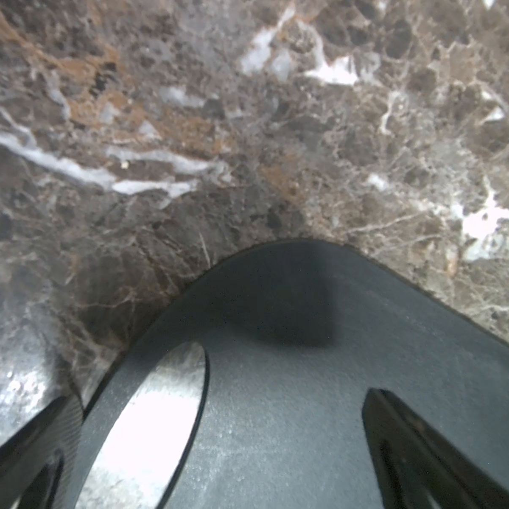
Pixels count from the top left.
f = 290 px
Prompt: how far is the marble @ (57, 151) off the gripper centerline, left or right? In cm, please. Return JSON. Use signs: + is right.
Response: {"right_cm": -4.9}

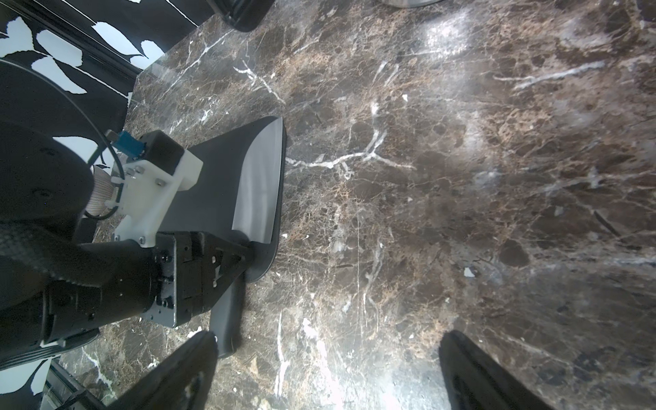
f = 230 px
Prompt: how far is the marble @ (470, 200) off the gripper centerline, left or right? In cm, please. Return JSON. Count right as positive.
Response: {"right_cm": 10.9}

